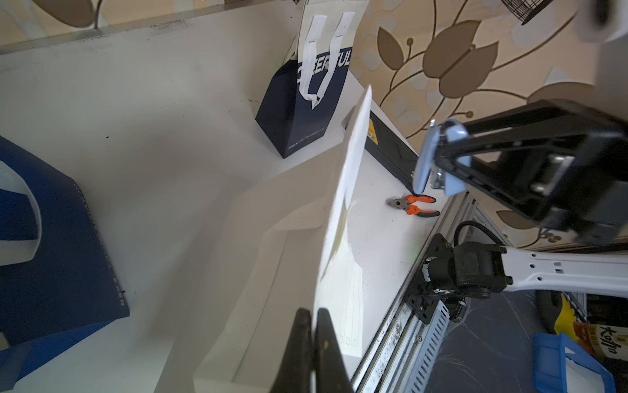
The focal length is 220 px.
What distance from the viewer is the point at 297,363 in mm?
66

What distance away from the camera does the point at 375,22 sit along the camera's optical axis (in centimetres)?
58.9

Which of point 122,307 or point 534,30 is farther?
point 534,30

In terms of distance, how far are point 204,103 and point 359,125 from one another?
39.4cm

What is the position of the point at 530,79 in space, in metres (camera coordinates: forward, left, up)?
(0.459, -0.454, 0.228)

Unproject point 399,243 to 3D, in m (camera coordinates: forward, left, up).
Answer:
(0.492, -0.193, -0.101)

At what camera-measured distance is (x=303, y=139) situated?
43.9 centimetres

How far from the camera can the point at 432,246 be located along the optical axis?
518mm

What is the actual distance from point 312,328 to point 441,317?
0.511 meters

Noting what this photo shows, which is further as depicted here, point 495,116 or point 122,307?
point 122,307

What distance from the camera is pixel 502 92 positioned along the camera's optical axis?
1.632 feet

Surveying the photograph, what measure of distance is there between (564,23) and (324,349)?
2.122ft

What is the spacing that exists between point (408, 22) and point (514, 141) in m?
0.526

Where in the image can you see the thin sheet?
(350, 177)

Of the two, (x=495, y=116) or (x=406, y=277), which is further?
(x=406, y=277)

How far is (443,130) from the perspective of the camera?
0.190 m

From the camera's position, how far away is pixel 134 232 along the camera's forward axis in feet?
1.019

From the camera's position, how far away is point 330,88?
0.377 meters
